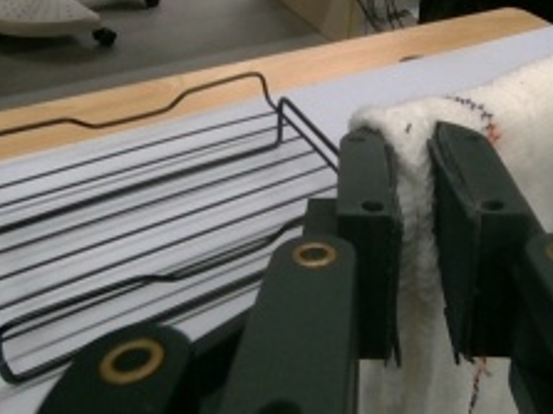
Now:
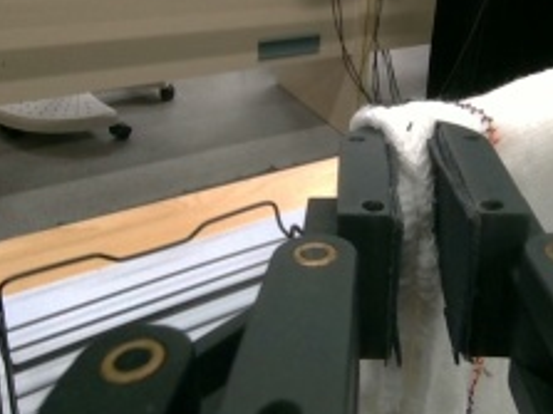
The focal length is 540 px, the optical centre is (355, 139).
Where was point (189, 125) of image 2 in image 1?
[176, 31]
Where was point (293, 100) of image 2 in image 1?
[284, 8]
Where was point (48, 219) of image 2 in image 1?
hidden
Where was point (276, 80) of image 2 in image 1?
out of view
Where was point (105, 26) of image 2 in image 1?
out of view
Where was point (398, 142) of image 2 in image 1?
moved
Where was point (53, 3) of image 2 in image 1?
out of view
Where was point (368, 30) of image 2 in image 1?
out of view
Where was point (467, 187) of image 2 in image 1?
on the gripper
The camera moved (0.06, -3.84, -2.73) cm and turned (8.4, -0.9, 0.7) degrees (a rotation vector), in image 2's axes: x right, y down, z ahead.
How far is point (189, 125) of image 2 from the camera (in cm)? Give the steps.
Match in image 1: (176, 31)
Lens distortion: small
With the camera's turn undone = (176, 31) rotated by (-8.4, 0.9, -0.7) degrees = (188, 114)
Shift in y = 114 − 125 = -11 px
Pixels from centre = 114 − 139 = -25 px
Depth = (focal length × move down − pixels from centre × move ahead) ÷ shift = (540 × (-3.84) − (-25) × (-2.73)) ÷ (-11) = (-2073.6 − 68.25) ÷ (-11) = -2141.85 ÷ (-11) = 194.7 cm
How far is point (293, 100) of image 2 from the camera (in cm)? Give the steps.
Match in image 1: (284, 8)
Lens distortion: small
With the camera's turn undone = (284, 8) rotated by (-8.4, 0.9, -0.7) degrees = (293, 90)
Shift in y = 90 − 100 = -10 px
Pixels from centre = 90 − 139 = -49 px
Depth = (focal length × move down − pixels from centre × move ahead) ÷ shift = (540 × (-3.84) − (-49) × (-2.73)) ÷ (-10) = (-2073.6 − 133.77) ÷ (-10) = -2207.37 ÷ (-10) = 220.7 cm
